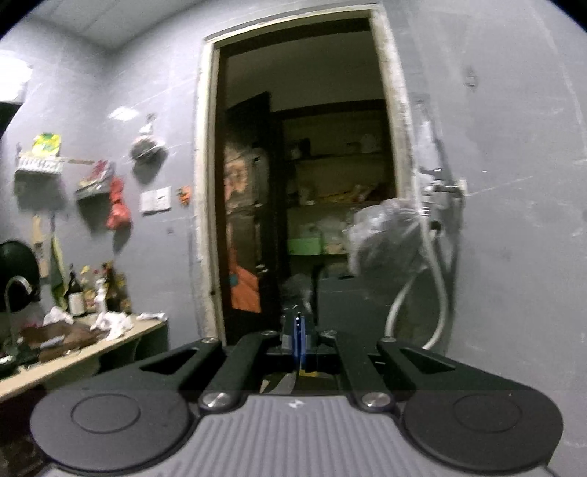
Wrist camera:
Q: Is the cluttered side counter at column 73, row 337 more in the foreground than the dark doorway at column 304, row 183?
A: Yes.
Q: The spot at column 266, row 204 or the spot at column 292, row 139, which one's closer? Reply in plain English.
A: It's the spot at column 266, row 204.
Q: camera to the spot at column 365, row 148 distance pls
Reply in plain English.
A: Roughly 6.5 feet.
